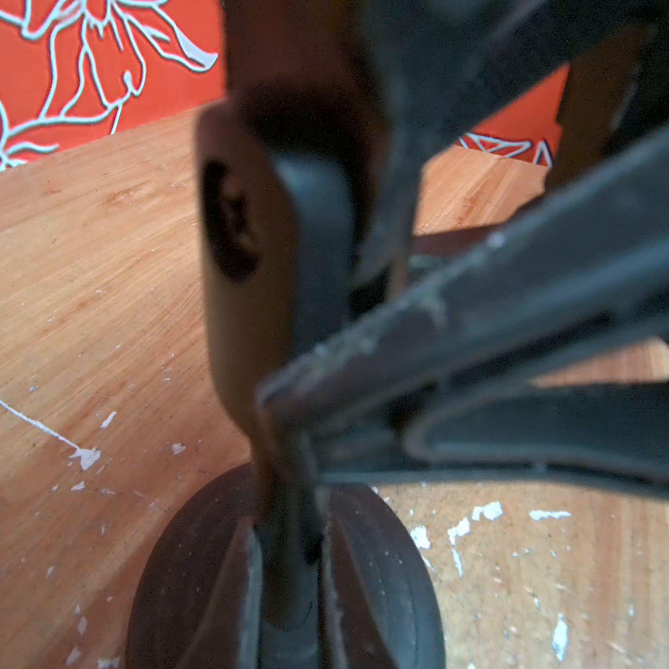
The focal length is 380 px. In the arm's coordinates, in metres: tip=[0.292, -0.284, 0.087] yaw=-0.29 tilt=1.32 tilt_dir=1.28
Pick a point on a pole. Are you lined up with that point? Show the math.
Pole: at (290, 579)
Spot straight below the gripper: (288, 620)
Error right in the image ≈ 0.001 m
Error up in the image ≈ -0.013 m, after correcting for the viewing angle (in raw pixels, the point is above the landing spot)
Image right, in the arm's axes = (cos(yaw), sin(yaw)) = (cos(-0.29), sin(-0.29)) = (0.958, -0.286)
Image up, in the arm's axes = (-sin(yaw), cos(yaw)) = (0.286, 0.958)
Move = error right × image right + error up × image up = 0.001 × (0.958, -0.286) + (-0.013) × (0.286, 0.958) = (-0.003, -0.013) m
Goal = tip + move = (0.292, -0.284) + (-0.003, -0.013) = (0.289, -0.297) m
Distance to move = √((-0.003)² + (-0.013)²) = 0.013 m
Lined up (within 0.02 m)? 0.013 < 0.02, so yes
